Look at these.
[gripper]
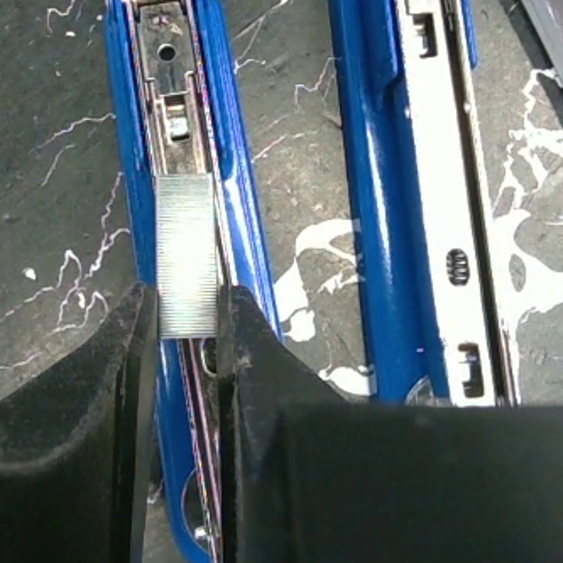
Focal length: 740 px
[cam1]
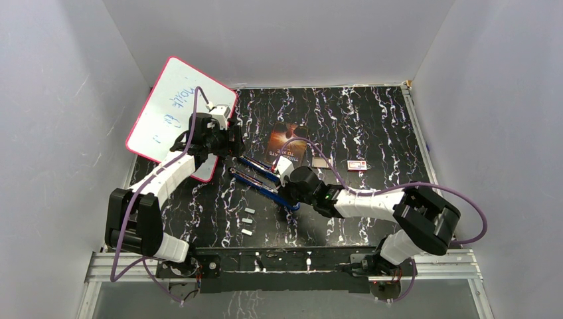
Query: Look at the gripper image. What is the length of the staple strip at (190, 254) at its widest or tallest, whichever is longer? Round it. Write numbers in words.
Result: Three centimetres
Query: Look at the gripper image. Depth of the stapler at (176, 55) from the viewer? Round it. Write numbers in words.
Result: Seventeen centimetres
